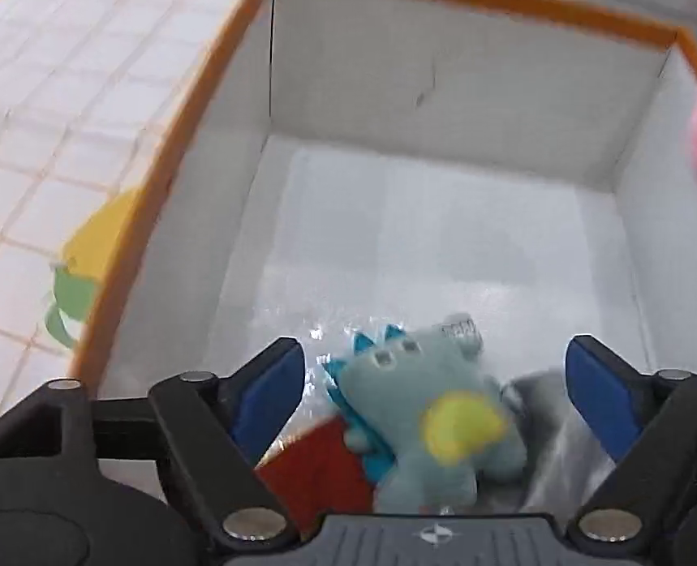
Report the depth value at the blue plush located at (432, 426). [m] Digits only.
0.202
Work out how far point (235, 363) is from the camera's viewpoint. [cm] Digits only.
25.5
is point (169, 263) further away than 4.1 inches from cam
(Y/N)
Y
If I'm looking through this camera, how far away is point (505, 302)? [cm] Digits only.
28.1
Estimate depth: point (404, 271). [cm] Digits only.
28.9
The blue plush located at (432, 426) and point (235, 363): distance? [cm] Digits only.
9.4
